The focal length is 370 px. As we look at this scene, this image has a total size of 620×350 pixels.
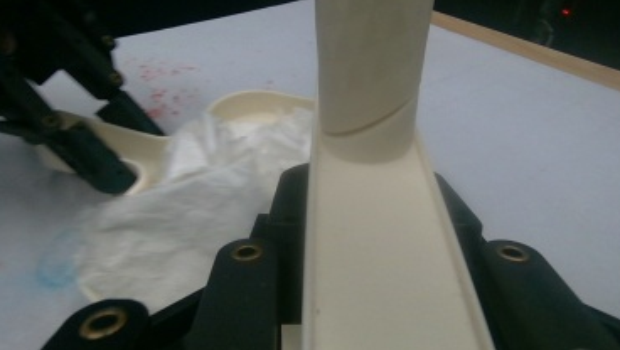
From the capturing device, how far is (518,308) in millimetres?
56

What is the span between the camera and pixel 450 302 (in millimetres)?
64

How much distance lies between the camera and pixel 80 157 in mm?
180

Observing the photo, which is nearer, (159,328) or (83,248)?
(159,328)

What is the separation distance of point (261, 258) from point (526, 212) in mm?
176

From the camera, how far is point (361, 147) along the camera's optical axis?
99 millimetres

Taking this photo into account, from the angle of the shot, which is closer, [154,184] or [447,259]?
[447,259]

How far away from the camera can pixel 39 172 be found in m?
0.23

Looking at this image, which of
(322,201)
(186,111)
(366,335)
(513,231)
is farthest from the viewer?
(186,111)

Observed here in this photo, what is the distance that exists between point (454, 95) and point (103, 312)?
29.2 centimetres

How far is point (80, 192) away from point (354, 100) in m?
0.19

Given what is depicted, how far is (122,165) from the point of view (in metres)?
0.19

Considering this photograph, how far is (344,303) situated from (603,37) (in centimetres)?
193.5

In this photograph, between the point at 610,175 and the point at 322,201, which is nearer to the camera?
the point at 322,201

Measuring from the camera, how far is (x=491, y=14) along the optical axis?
142.7 cm

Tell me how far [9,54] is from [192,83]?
151mm

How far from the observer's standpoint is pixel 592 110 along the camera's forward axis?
27.3 centimetres

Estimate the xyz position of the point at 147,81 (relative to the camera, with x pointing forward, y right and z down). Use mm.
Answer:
(323, -139, -80)

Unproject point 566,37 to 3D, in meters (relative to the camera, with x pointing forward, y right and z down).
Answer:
(1.607, 1.164, -0.623)

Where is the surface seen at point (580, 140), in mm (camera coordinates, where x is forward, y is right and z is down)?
(242, 186, -24)

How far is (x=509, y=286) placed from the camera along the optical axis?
6.1cm

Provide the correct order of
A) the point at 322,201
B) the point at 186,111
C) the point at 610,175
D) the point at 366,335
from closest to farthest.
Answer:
the point at 366,335
the point at 322,201
the point at 610,175
the point at 186,111

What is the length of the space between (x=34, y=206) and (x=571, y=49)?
2.00m
